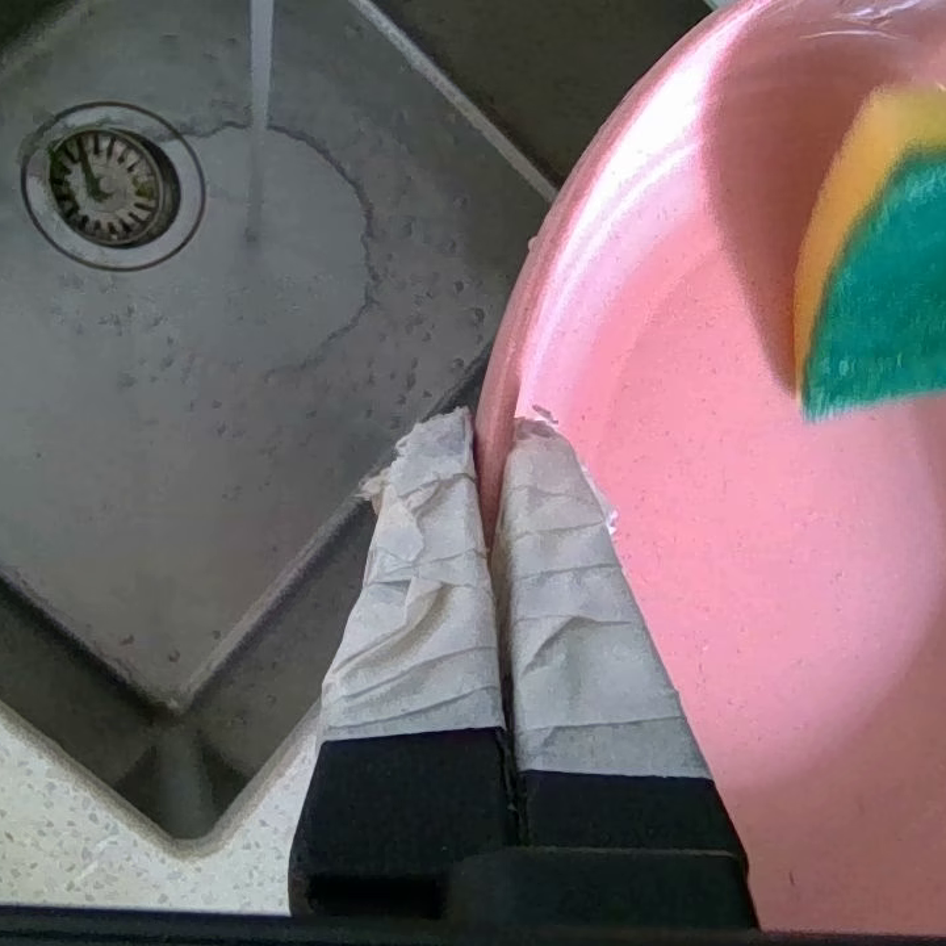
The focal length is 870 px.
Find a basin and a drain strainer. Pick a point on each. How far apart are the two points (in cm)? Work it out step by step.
Basin: at (59, 398), depth ≈ 55.7 cm
Drain strainer: at (112, 179), depth ≈ 58.7 cm
Difference in the image plane ≈ 15.4 cm
Depth difference = 58.7 − 55.7 = 3.0 cm
Distance = √(difference in the image plane² + depth difference²) = √(15.4² + 3.0²) = 15.7 cm
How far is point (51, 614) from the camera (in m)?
0.535
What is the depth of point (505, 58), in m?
0.587
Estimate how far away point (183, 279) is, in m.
0.588
